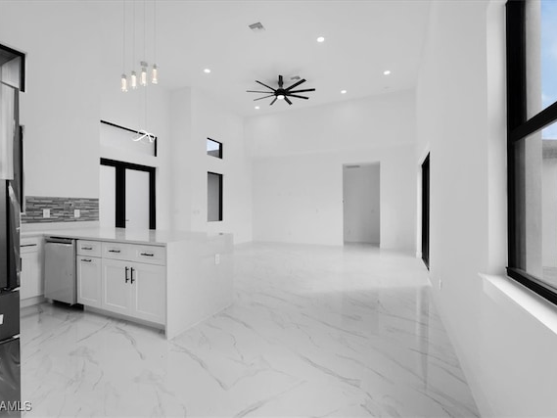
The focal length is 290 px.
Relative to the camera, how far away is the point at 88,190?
14.1 feet

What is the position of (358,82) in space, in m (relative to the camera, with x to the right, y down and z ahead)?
(1.85, -2.92, 6.71)

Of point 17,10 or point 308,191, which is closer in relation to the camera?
point 17,10

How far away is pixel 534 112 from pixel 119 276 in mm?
3222

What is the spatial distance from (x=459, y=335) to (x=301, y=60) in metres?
5.24

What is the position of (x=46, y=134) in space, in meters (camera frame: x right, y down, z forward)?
(-3.03, -0.97, 3.76)

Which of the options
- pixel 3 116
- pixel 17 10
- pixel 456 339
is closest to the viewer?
pixel 3 116

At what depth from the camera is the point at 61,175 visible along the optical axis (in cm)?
394

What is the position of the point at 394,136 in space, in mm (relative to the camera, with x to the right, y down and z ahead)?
(2952, -1854, 7418)

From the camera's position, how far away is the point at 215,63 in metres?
5.74

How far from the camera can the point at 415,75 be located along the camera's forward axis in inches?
251

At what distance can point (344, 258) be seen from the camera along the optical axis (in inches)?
252

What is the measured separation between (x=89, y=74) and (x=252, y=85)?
350 cm

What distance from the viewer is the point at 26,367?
2.02 metres

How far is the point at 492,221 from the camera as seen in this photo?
149 cm

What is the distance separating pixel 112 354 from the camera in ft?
7.22

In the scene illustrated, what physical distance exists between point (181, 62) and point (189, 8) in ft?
5.48

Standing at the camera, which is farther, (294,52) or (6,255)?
(294,52)

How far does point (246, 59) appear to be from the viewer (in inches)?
220

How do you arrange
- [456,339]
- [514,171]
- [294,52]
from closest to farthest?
[514,171] < [456,339] < [294,52]

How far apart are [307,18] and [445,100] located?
2751 mm

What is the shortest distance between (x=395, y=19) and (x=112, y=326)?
5.46 m

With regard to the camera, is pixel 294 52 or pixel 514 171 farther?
pixel 294 52
